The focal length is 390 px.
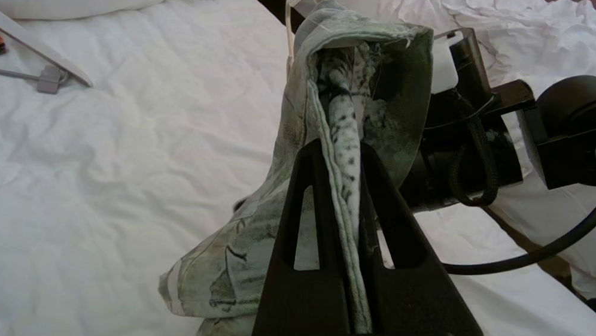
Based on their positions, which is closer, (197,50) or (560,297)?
(560,297)

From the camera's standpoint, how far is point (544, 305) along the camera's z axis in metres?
0.542

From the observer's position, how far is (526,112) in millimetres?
255

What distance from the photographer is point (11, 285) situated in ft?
1.309

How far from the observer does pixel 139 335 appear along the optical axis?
389mm

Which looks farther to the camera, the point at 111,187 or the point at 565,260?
the point at 565,260

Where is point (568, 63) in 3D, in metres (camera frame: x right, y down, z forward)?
(0.749, -0.291, 1.072)

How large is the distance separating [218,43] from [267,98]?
0.203m

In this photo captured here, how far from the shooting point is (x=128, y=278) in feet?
1.420

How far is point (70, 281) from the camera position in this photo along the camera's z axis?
0.416m

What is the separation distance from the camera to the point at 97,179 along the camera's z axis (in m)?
0.519

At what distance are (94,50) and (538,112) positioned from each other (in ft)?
2.412

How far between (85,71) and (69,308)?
0.440 m

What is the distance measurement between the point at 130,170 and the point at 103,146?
63 millimetres

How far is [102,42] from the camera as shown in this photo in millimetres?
746

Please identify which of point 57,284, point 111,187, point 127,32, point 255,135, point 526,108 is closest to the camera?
point 526,108

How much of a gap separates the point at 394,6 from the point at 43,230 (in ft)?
3.389

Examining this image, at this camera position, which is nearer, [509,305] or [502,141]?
[502,141]

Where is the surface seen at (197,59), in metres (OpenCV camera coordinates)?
(-0.197, -0.213, 0.771)

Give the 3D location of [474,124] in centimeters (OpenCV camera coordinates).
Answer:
(11.2, -2.7, 24.7)

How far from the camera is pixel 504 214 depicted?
3.872 feet

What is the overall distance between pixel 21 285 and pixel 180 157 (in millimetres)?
251

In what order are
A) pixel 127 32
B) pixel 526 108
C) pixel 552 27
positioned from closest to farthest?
pixel 526 108 → pixel 127 32 → pixel 552 27
